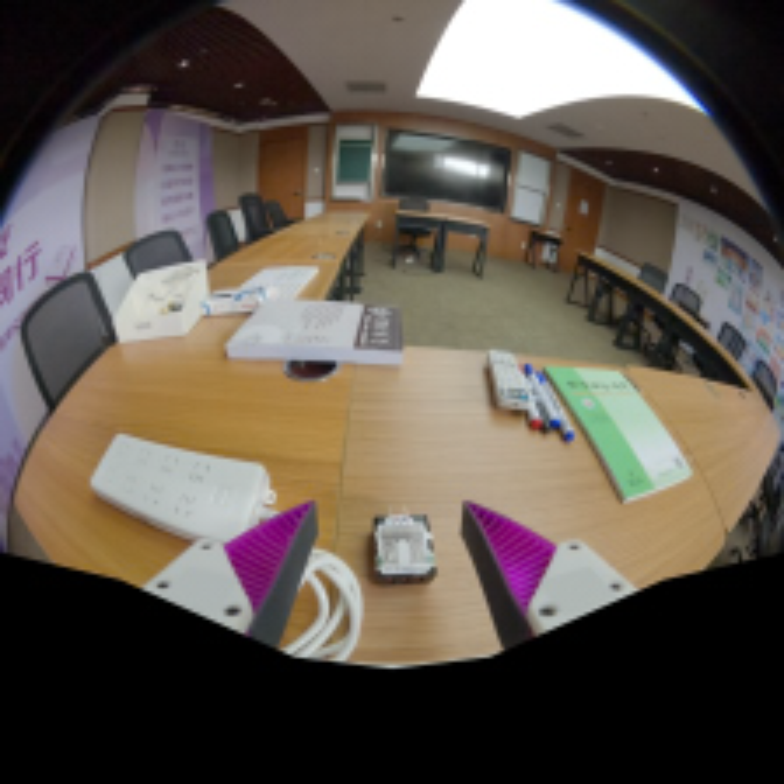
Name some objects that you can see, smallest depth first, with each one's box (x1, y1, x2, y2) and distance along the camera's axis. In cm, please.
- white power strip: [525, 539, 637, 634]; 6.8 cm
- white power strip: [91, 434, 276, 542]; 21.7 cm
- green book: [546, 368, 693, 504]; 32.5 cm
- small black white device: [486, 350, 532, 410]; 40.0 cm
- thick white book: [224, 301, 402, 364]; 47.3 cm
- black office chair: [206, 210, 242, 262]; 148.5 cm
- black office chair: [238, 192, 273, 242]; 206.0 cm
- black office chair: [266, 200, 298, 231]; 267.3 cm
- black office chair: [396, 196, 434, 259]; 401.6 cm
- large black television: [385, 130, 511, 214]; 419.9 cm
- whiteboard: [511, 186, 546, 224]; 454.7 cm

